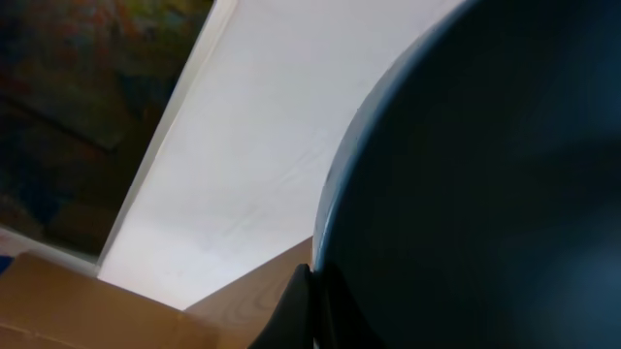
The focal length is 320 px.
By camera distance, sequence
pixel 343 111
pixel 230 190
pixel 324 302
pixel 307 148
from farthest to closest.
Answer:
pixel 230 190, pixel 307 148, pixel 343 111, pixel 324 302

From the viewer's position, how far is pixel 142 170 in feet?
2.169

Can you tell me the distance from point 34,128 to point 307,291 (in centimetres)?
163.9

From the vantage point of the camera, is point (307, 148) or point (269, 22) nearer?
point (269, 22)

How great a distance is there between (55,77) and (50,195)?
0.576 metres

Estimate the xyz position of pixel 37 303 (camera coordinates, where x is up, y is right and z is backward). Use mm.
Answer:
(-436, -899, -1038)

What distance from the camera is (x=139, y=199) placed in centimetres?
70.5

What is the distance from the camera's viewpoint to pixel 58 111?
1348 mm

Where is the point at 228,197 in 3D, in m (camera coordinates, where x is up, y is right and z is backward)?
(-0.049, -0.160, -0.639)

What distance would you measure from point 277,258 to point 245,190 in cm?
24.7

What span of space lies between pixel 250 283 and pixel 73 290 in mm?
746

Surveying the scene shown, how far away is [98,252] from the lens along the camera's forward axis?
1203mm

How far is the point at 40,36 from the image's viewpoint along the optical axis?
1.433 metres

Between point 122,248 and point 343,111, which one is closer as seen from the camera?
point 343,111

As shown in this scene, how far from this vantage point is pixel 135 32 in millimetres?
1773

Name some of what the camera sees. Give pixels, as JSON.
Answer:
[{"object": "blue plate", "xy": [485, 194]}]

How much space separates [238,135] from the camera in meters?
0.507

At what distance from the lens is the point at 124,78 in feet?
5.299
